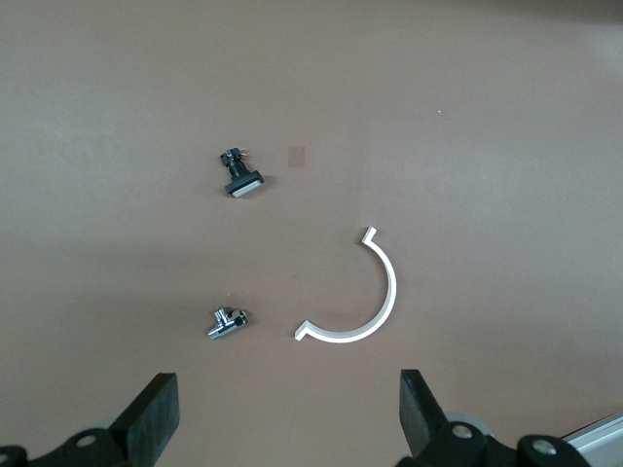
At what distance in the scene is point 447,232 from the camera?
0.551 metres

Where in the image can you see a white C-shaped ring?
[391,292]

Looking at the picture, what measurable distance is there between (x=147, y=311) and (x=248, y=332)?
0.151 meters

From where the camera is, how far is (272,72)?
0.526m

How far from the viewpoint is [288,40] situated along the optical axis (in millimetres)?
523

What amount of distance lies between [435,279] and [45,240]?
57.0 cm

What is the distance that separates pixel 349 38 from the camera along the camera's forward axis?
524mm

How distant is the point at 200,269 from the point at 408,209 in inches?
12.37

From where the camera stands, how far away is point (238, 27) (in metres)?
0.520

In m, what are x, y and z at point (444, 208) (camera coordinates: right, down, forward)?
(0.189, -0.042, 0.548)

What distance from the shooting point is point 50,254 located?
54.1 cm

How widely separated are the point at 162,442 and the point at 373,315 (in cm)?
45.0

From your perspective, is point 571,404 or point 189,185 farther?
point 571,404

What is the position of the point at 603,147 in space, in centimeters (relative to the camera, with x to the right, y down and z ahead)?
(42.0, -13.2, 54.5)

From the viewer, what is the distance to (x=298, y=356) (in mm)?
562

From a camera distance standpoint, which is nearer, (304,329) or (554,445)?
(554,445)

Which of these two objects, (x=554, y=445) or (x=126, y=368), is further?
(x=126, y=368)

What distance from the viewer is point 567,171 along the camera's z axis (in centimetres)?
54.7
